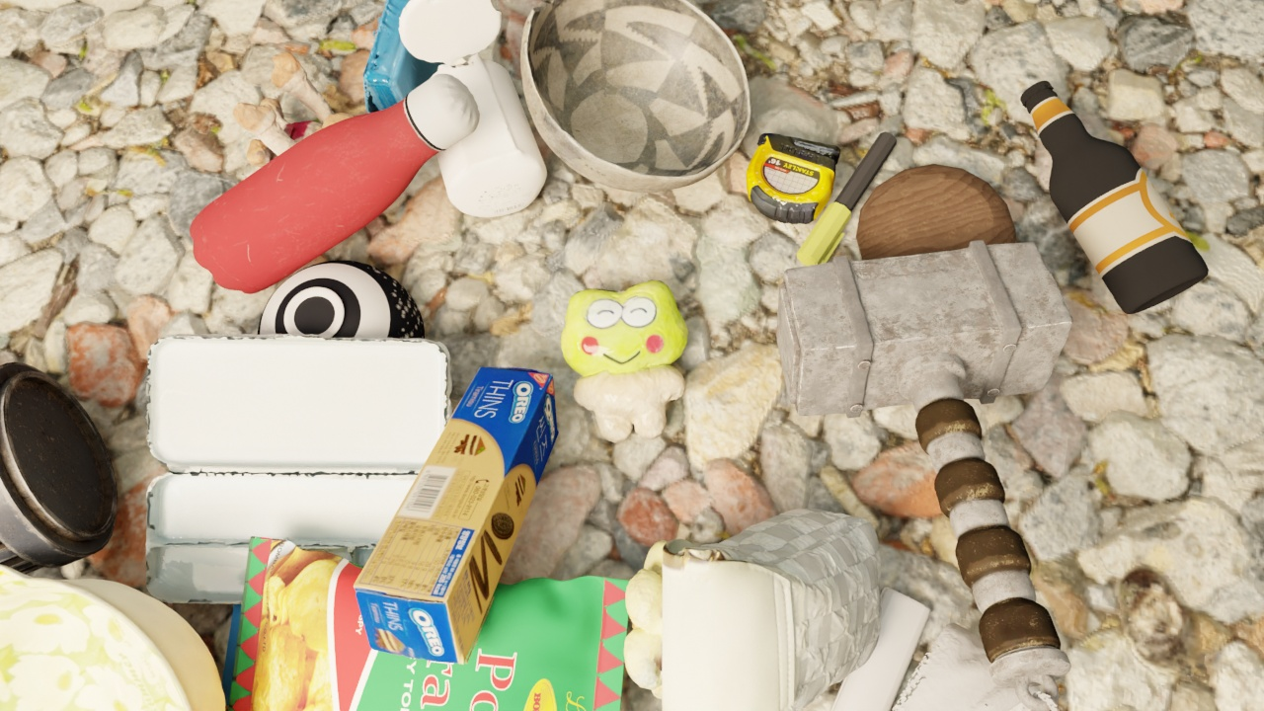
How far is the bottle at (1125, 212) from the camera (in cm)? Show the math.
Opposite edges: (1028, 87), (1170, 299)
Actual size across the line of sight ~ 18.4 cm
Apparent size = sqrt((1170 - 1028)**2 + (299 - 87)**2) = 255 px
Focal length ~ 910 px
Distance from the camera = focal length * actual size / apparent size = 910 * 18.4 / 255 = 65.7 cm
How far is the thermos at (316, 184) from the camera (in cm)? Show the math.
Opposite edges: (204, 268), (471, 93)
Actual size across the line of sight ~ 22.6 cm
Apparent size = sqrt((471 - 204)**2 + (268 - 93)**2) = 319 px
Distance from the camera = focal length * actual size / apparent size = 910 * 22.6 / 319 = 64.5 cm
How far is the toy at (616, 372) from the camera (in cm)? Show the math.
Opposite edges: (623, 290), (623, 441)
Actual size across the line of sight ~ 10.8 cm
Apparent size = 441 - 290 = 151 px
Distance from the camera = focal length * actual size / apparent size = 910 * 10.8 / 151 = 65.1 cm
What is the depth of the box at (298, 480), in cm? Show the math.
Opposite edges: (146, 411), (450, 411)
Actual size across the line of sight ~ 20.7 cm
Apparent size = 450 - 146 = 304 px
Distance from the camera = focal length * actual size / apparent size = 910 * 20.7 / 304 = 62.0 cm
